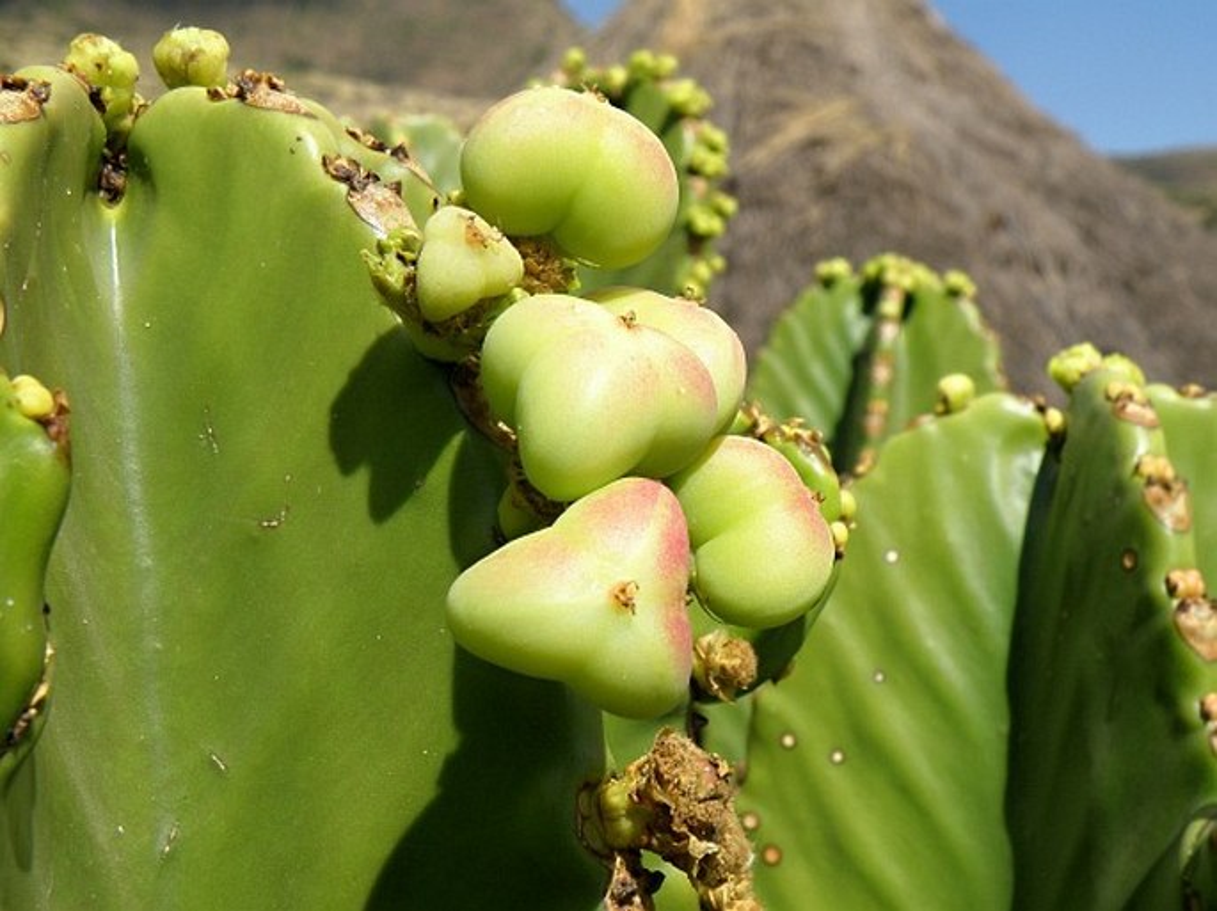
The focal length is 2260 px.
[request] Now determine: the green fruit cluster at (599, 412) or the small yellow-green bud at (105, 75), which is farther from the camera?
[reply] the small yellow-green bud
